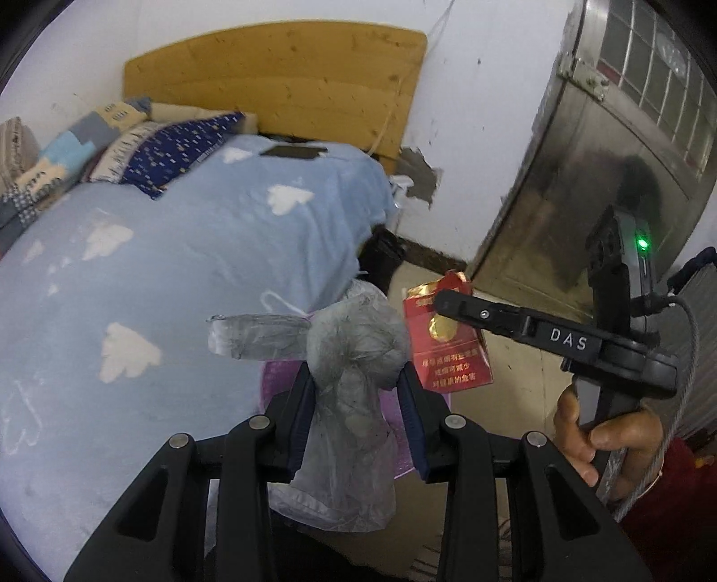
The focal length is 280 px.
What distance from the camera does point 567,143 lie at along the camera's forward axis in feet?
1.720

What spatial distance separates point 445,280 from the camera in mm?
184

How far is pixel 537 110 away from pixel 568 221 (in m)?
0.372

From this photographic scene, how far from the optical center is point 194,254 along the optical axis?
0.364 metres

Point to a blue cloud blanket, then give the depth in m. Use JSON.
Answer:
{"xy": [157, 269], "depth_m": 0.333}

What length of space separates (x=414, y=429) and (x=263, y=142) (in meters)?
0.798

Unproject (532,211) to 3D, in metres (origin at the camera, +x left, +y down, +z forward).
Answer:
(-0.546, -0.275, 0.707)

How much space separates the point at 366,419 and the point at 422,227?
2.864 feet

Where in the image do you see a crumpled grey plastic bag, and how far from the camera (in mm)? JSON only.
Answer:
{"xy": [354, 345], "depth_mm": 109}

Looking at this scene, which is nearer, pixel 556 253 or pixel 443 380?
pixel 443 380

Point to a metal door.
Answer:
[583,179]

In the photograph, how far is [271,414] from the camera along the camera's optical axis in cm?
8.0

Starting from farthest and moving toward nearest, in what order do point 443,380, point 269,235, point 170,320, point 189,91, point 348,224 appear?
point 189,91, point 348,224, point 269,235, point 170,320, point 443,380

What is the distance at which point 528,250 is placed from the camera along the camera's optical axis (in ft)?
2.630

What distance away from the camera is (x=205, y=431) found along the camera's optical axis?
23.1 cm

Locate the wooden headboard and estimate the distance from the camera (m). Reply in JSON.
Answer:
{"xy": [278, 85], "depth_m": 0.609}

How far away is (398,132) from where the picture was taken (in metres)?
0.647

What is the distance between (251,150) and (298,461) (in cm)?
74.4

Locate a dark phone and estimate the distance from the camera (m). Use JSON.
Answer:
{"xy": [294, 152], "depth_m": 0.587}

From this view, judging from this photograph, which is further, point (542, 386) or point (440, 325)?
point (542, 386)

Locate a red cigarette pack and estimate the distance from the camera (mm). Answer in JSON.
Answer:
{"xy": [448, 358], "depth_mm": 176}

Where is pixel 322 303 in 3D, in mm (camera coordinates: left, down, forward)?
(54, 7, 428)

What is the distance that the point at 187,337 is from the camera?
0.919 feet
